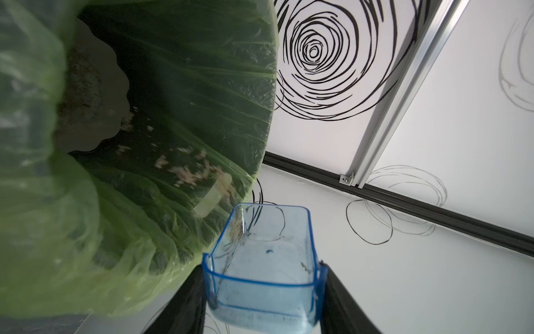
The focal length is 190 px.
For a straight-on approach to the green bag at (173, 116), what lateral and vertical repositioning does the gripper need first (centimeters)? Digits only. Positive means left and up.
(12.0, 3.3)
